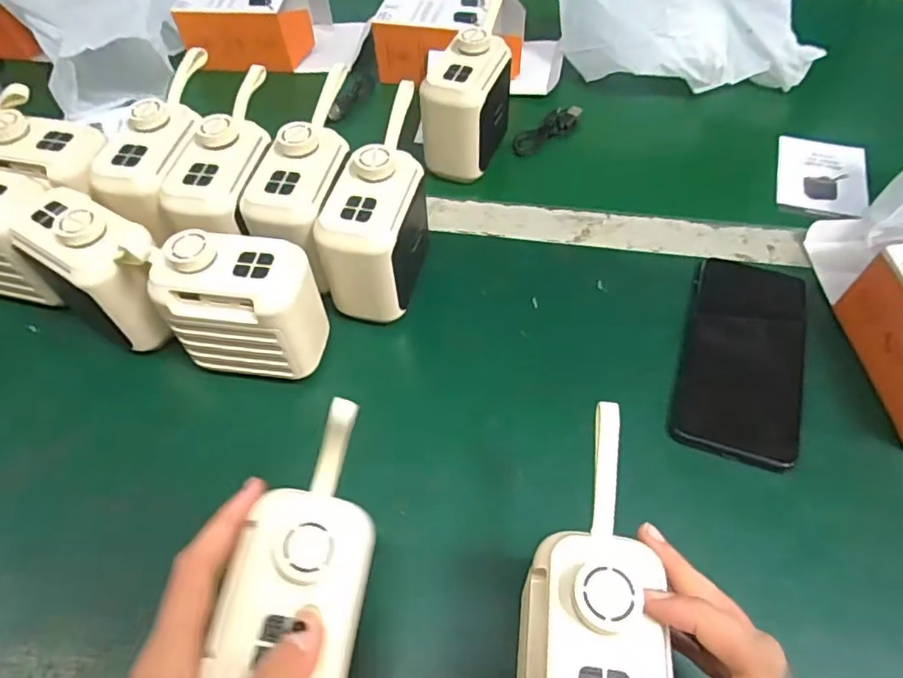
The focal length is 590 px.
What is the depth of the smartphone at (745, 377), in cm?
38.7
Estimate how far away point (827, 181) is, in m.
0.493
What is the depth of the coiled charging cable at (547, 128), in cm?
54.3
